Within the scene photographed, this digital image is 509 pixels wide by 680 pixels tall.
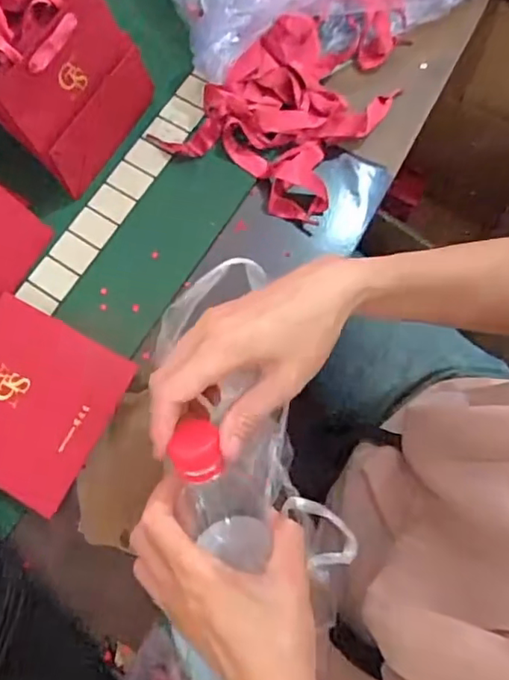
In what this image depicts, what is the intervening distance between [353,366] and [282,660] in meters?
0.34

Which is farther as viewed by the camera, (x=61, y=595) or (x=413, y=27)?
(x=413, y=27)

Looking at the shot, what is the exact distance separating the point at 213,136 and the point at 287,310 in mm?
279

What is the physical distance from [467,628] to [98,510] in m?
0.27

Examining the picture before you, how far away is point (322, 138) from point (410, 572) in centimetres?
37.2

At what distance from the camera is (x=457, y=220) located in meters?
0.97

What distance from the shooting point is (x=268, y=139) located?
0.55m

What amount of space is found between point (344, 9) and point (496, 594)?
502 mm

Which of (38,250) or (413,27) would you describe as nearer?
(38,250)

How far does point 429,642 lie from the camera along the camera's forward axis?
33.2 cm

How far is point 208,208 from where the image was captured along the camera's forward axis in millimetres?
531

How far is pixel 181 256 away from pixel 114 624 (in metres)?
0.30

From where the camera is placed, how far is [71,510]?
0.45 metres

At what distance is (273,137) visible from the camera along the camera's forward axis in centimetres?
54.5

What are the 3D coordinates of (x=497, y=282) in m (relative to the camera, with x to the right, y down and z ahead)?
(0.156, -0.041, 0.415)

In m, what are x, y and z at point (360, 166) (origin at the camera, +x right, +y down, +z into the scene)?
(0.098, -0.172, 0.570)

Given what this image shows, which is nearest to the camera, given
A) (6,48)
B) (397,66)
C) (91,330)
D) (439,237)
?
(6,48)

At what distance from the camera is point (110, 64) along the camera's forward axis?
0.49m

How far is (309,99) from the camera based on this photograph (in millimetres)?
554

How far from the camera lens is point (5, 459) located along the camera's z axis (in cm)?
44.0

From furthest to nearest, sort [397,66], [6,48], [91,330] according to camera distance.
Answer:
[397,66] > [91,330] > [6,48]

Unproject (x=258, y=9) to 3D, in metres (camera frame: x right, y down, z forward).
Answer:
(0.001, -0.298, 0.495)

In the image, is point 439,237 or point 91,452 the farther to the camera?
point 439,237
